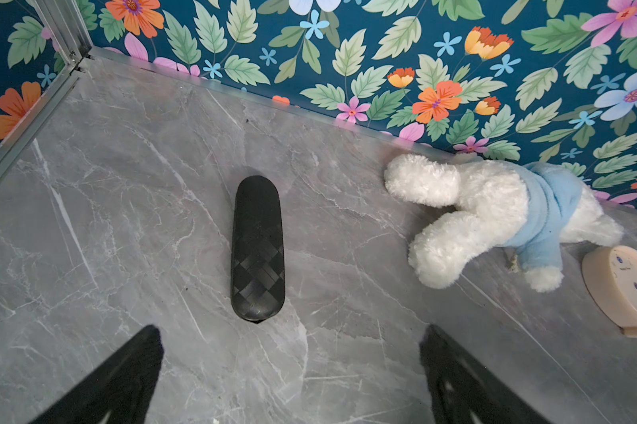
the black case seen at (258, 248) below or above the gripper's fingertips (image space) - above
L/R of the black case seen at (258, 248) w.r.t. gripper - left
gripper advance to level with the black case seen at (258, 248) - 18.1 cm
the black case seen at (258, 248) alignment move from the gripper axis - left: 4.4 cm; down: 10.9 cm
